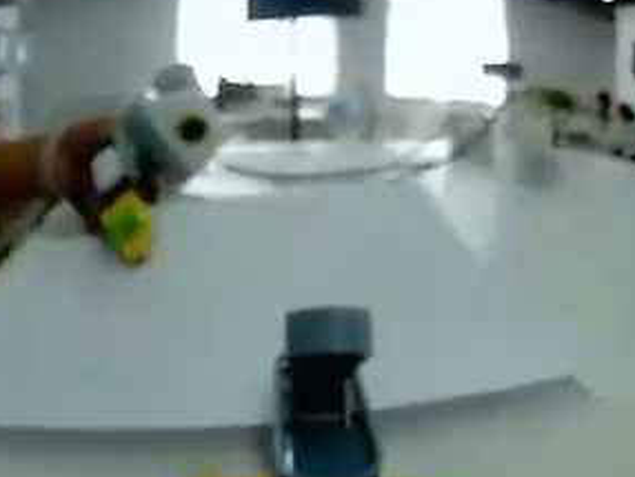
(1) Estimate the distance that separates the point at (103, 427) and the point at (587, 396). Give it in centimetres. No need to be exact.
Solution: 18 centimeters.
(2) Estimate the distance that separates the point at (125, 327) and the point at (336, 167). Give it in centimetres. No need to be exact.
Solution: 51 centimeters.
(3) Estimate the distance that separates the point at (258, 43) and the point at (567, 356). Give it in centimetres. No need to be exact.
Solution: 481 centimeters.
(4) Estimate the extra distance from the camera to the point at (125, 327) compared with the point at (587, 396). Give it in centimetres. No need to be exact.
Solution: 6 centimeters.
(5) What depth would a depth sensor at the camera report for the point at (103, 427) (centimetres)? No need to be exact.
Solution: 14 centimeters.
